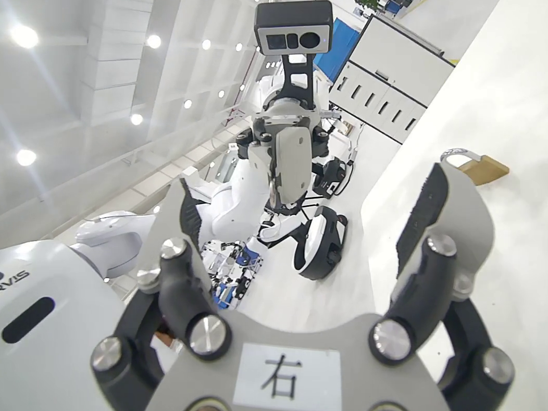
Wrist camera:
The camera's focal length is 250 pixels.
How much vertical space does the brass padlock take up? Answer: I'd say 0.054 m.
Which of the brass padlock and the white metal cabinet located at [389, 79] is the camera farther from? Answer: The more distant is the white metal cabinet.
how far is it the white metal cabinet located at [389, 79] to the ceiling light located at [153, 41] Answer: Roughly 3.726 m.
